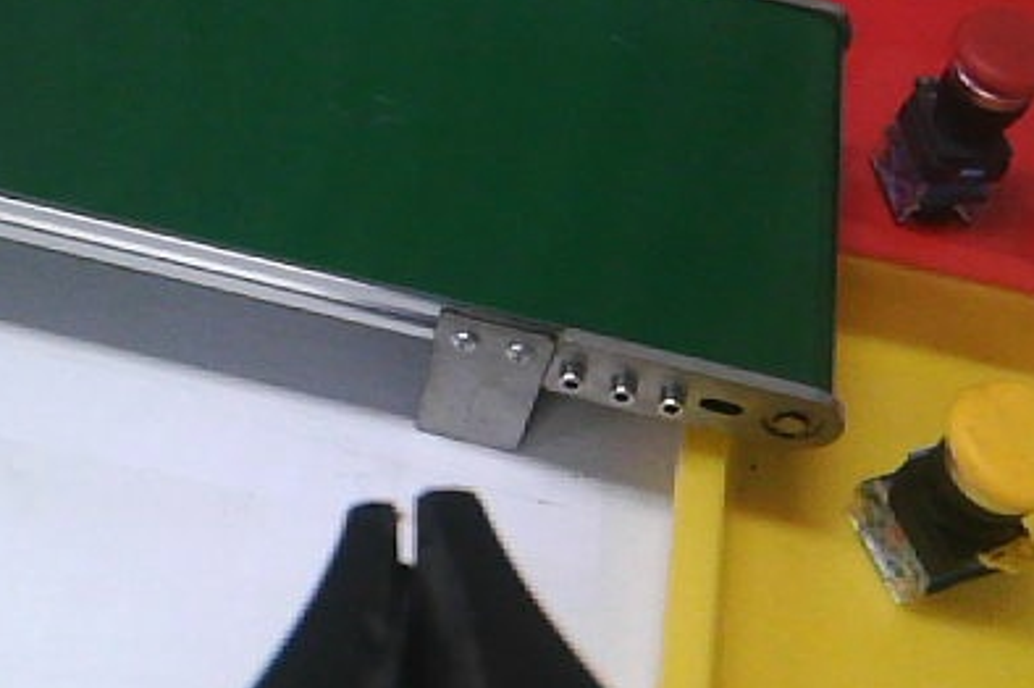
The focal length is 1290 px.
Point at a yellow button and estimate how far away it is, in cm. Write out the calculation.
Location: (1022, 458)
Opposite edges: (1019, 384), (1019, 513)
Span in the image = 513 - 384 = 129 px
Physical span ≈ 3.5 cm
Distance from the camera = focal length × physical span / span in the image = 1290 × 3.5 / 129 = 35.0 cm
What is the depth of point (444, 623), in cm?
8.9
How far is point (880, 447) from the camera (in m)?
0.42
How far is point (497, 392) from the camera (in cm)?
38.0
